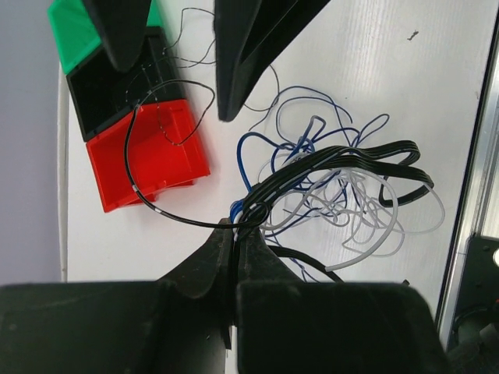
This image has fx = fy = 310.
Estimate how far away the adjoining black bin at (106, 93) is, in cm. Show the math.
True span ≈ 18.5 cm
Opposite edges: (75, 107), (167, 42)
Span in the image = √((167 − 75)² + (107 − 42)²) = 113 px
Depth = focal length × true span ÷ span in the image = 310 × 18.5 ÷ 113 = 50.8 cm
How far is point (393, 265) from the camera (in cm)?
36.1
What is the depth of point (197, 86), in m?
0.473
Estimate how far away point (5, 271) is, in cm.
60.7
